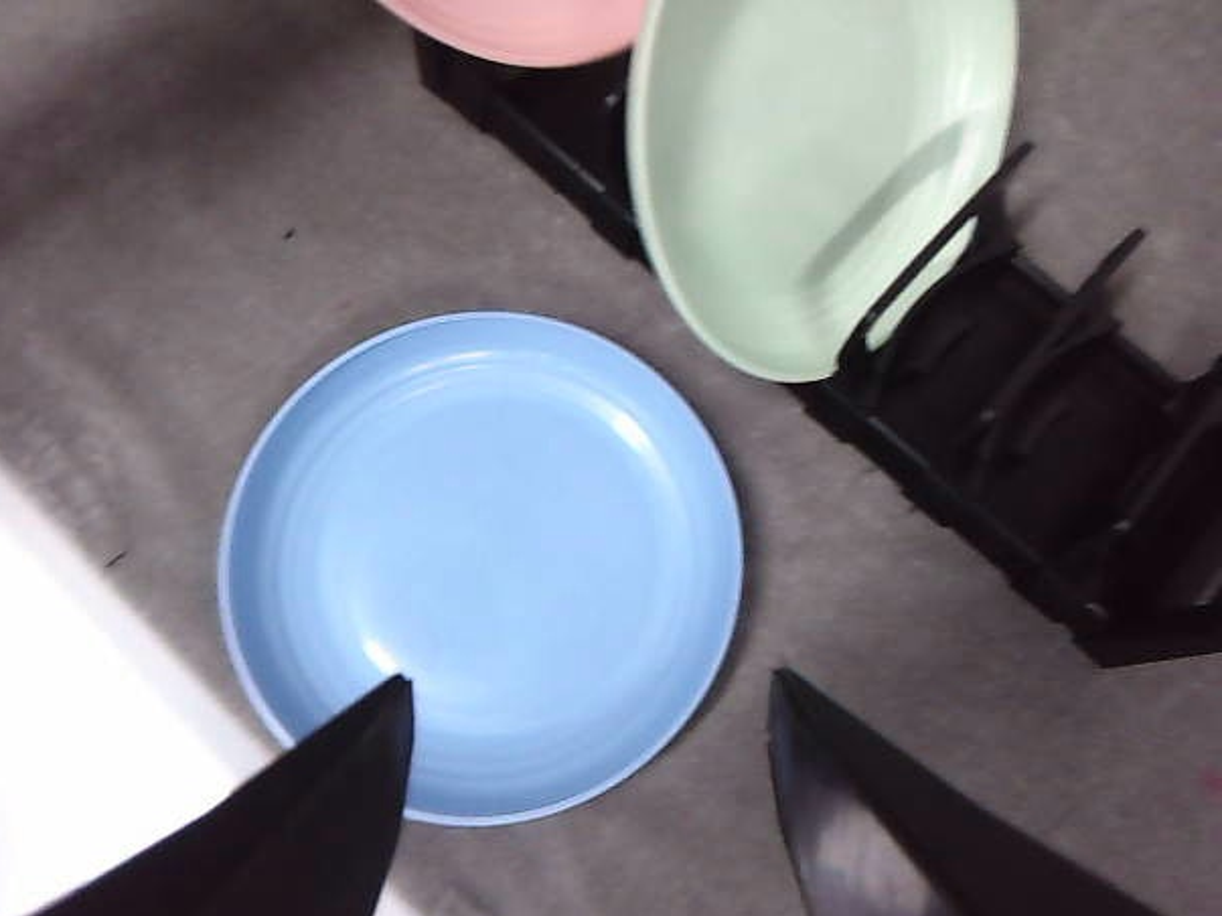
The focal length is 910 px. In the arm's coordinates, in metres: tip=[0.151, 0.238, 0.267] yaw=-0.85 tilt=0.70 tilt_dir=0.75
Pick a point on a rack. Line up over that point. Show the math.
Rack: at (1020, 434)
Spot straight below the gripper: (600, 762)
Gap right in the image ≈ 0.177 m
Gap up in the image ≈ 0.136 m
Image right, in the arm's axes = (cos(yaw), sin(yaw)) = (cos(-0.85), sin(-0.85)) = (0.660, -0.751)
Image up, in the arm's axes = (-sin(yaw), cos(yaw)) = (0.751, 0.660)
Move = gap right × image right + gap up × image up = 0.177 × (0.660, -0.751) + 0.136 × (0.751, 0.660) = (0.219, -0.043) m
Goal = tip + move = (0.151, 0.238) + (0.219, -0.043) = (0.370, 0.195) m
Length of the move = √(0.219² + (-0.043)²) = 0.223 m
Already lined up (within 0.02 m)? 0.223 ≥ 0.02, so no
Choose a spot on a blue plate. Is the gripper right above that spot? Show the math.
Blue plate: at (483, 558)
Spot straight below the gripper: (600, 762)
Gap right in the image ≈ -0.048 m
Gap up in the image ≈ 0.080 m
Image right, in the arm's axes = (cos(yaw), sin(yaw)) = (cos(-0.85), sin(-0.85)) = (0.660, -0.751)
Image up, in the arm's axes = (-sin(yaw), cos(yaw)) = (0.751, 0.660)
Move = gap right × image right + gap up × image up = -0.048 × (0.660, -0.751) + 0.080 × (0.751, 0.660) = (0.028, 0.089) m
Goal = tip + move = (0.151, 0.238) + (0.028, 0.089) = (0.179, 0.327) m
Length of the move = √(0.028² + 0.089²) = 0.093 m
Lined up (within 0.02 m)? 0.093 ≥ 0.02, so no
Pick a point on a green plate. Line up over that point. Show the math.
Green plate: at (807, 171)
Spot straight below the gripper: (600, 762)
Gap right in the image ≈ 0.083 m
Gap up in the image ≈ 0.232 m
Image right, in the arm's axes = (cos(yaw), sin(yaw)) = (cos(-0.85), sin(-0.85)) = (0.660, -0.751)
Image up, in the arm's axes = (-sin(yaw), cos(yaw)) = (0.751, 0.660)
Move = gap right × image right + gap up × image up = 0.083 × (0.660, -0.751) + 0.232 × (0.751, 0.660) = (0.229, 0.091) m
Goal = tip + move = (0.151, 0.238) + (0.229, 0.091) = (0.380, 0.329) m
Length of the move = √(0.229² + 0.091²) = 0.246 m
Already lined up (within 0.02 m)? 0.246 ≥ 0.02, so no
